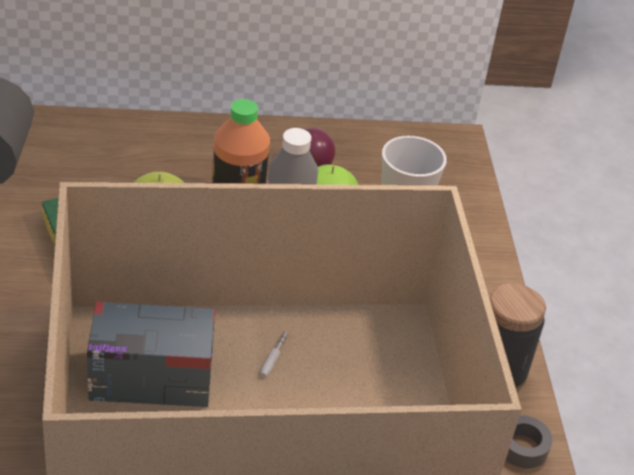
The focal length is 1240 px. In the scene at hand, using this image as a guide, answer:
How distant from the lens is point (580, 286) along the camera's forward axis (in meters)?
2.497

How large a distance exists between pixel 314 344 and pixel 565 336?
116.9 cm

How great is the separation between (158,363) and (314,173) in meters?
0.296

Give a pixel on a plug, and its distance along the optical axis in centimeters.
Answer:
(274, 355), 129.4 centimeters

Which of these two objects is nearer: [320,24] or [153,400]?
[153,400]

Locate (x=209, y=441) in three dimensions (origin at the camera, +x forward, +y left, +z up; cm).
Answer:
(104.5, 9.0, -17.1)

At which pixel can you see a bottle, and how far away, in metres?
(241,147), 1.393 metres

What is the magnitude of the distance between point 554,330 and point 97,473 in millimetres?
1487

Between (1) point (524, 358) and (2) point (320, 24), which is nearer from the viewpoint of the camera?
(1) point (524, 358)

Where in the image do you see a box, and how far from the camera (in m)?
(150,354), 1.194 m

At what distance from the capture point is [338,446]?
42.05 inches

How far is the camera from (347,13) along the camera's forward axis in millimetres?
1610

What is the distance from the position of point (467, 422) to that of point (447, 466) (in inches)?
2.38

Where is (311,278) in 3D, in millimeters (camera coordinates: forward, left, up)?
(1340, 6, -44)

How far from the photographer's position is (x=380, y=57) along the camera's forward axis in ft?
5.440

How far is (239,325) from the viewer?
4.377 feet

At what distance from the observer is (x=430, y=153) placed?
1461mm

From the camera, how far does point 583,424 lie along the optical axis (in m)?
2.224

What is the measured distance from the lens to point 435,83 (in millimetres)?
1693
